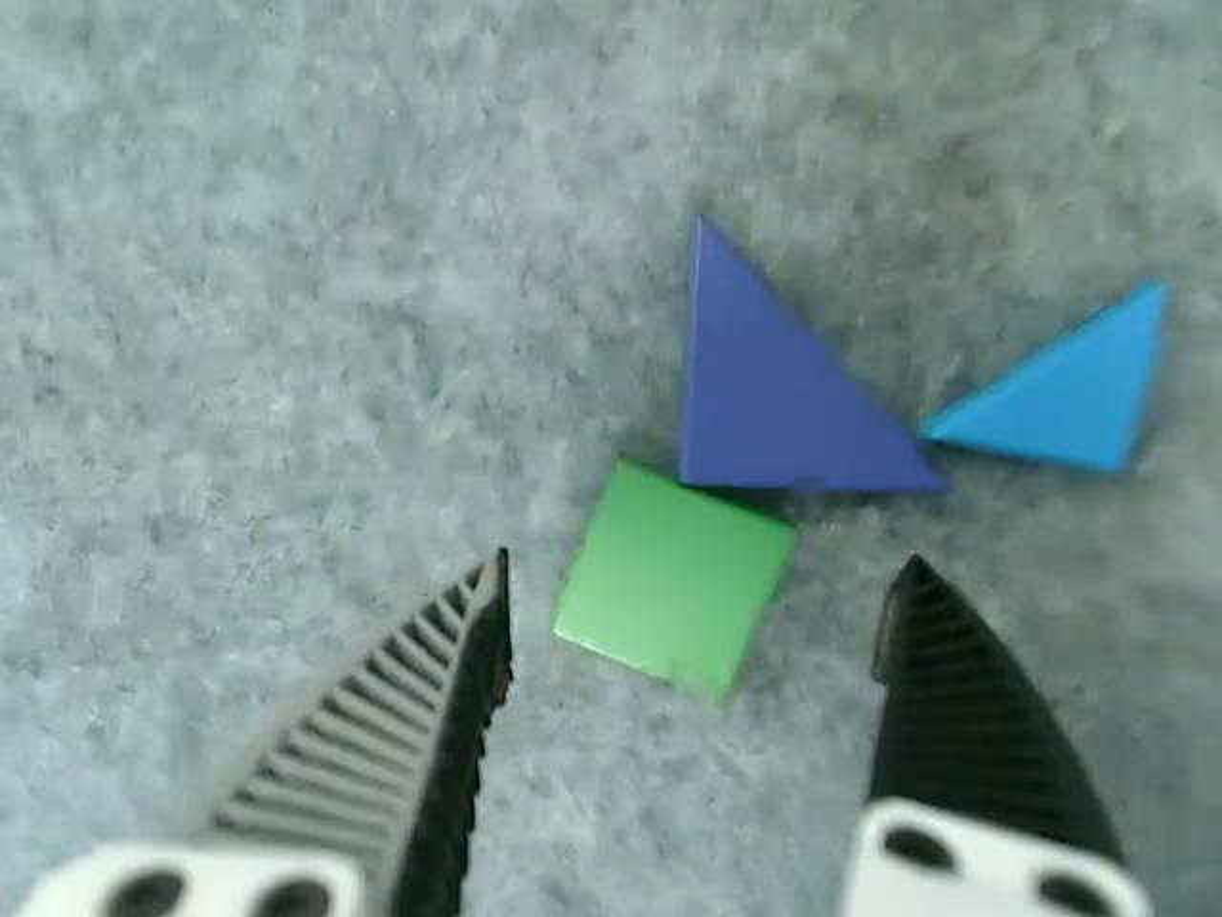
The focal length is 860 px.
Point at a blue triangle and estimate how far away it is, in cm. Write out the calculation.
Location: (1070, 392)
Edge pixels: (1039, 352), (1113, 471)
Apparent size = √((1113 - 1039)² + (471 - 352)²) = 140 px
True size ≈ 2.4 cm
Depth = focal length × true size / apparent size = 860 × 2.4 / 140 = 14.7 cm
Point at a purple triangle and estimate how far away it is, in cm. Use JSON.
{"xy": [774, 392], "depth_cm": 15.3}
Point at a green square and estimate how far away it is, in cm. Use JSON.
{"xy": [674, 575], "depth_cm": 15.7}
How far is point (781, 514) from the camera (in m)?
0.16
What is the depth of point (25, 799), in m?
0.18
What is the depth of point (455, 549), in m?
0.17
